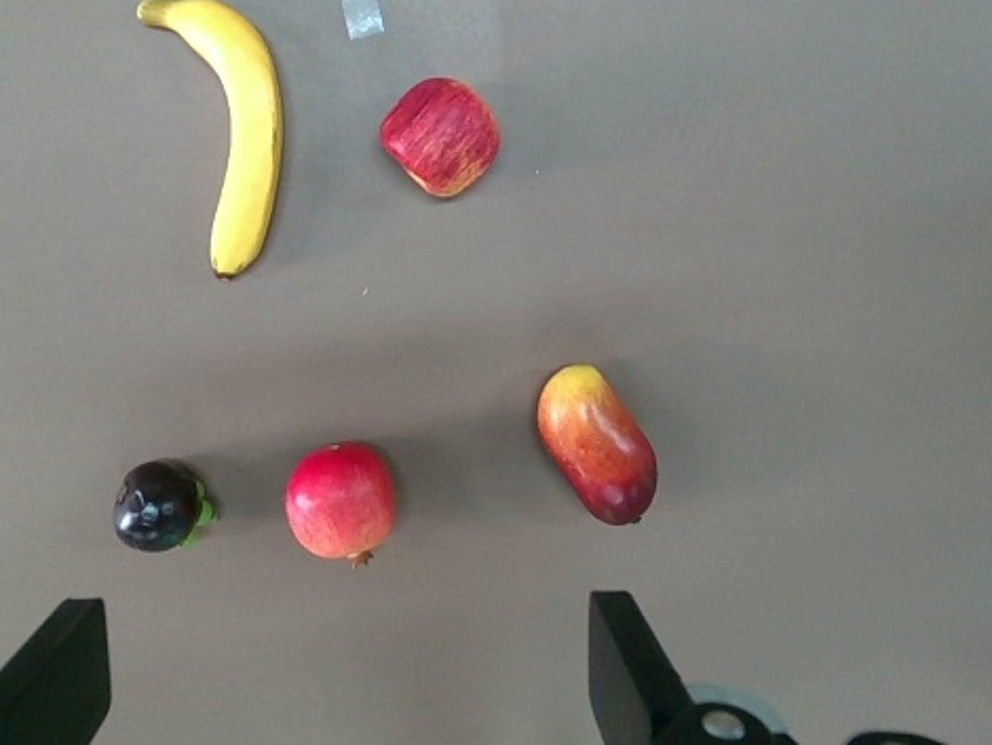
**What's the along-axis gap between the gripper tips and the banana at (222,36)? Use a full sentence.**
Only counting the approach direction, the banana at (222,36) is forward of the fingertip plane by 38.0 centimetres.

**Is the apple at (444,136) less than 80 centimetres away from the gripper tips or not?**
yes

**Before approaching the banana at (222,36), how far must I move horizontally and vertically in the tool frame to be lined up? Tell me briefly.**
It's 10.8 centimetres to the left and 20.2 centimetres up.

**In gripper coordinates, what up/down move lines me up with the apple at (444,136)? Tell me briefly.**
Shift 13.6 centimetres up.

